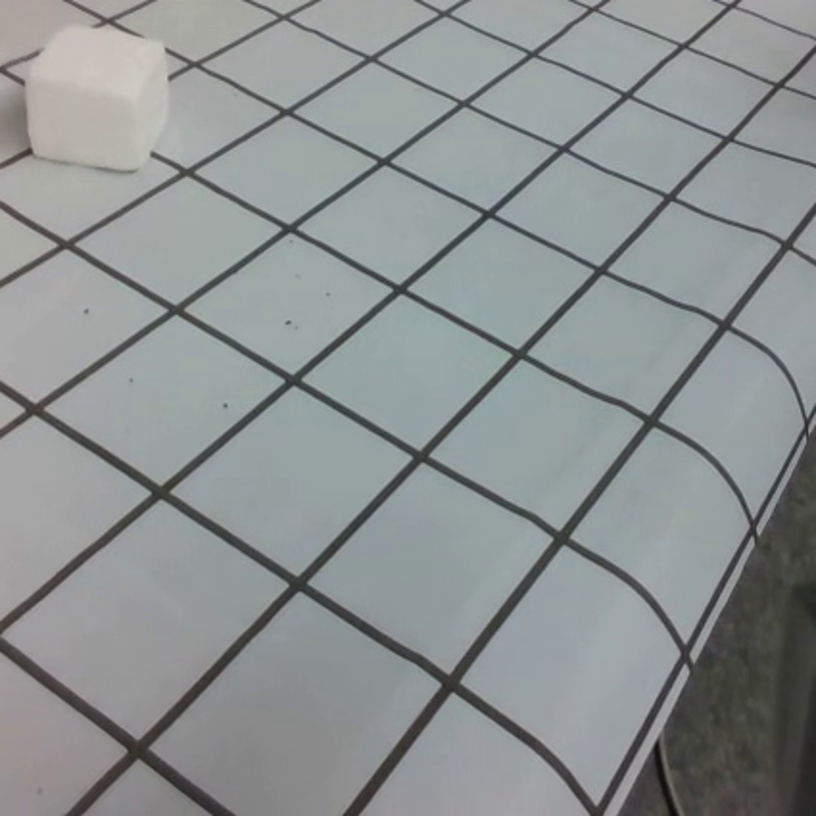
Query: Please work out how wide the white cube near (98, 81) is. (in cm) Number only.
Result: 4.4
